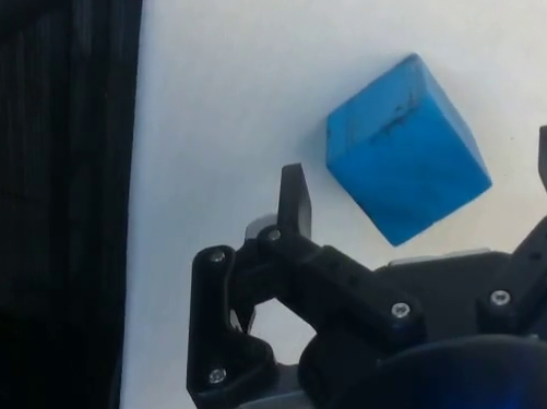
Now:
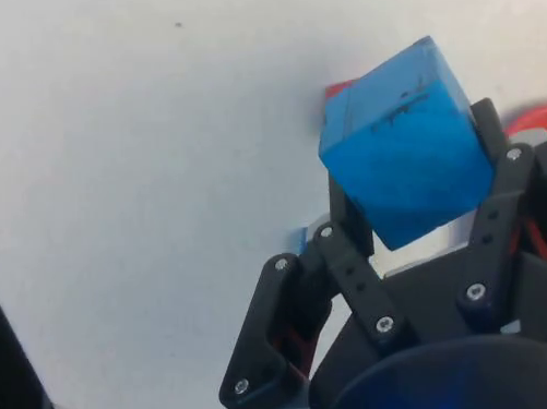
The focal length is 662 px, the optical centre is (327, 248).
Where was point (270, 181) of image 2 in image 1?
out of view
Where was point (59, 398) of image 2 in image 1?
out of view
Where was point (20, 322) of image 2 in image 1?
out of view
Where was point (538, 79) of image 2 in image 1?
out of view
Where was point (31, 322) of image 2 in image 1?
out of view
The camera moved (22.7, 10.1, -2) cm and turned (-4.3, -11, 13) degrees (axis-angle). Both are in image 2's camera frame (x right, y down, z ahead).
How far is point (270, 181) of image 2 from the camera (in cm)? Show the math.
Same point in image 1: out of view, so can't triangulate
Depth by eye ≈ 42.0 cm
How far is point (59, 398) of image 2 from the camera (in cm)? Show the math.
Same point in image 1: out of view, so can't triangulate
Depth by eye ≈ 56.3 cm
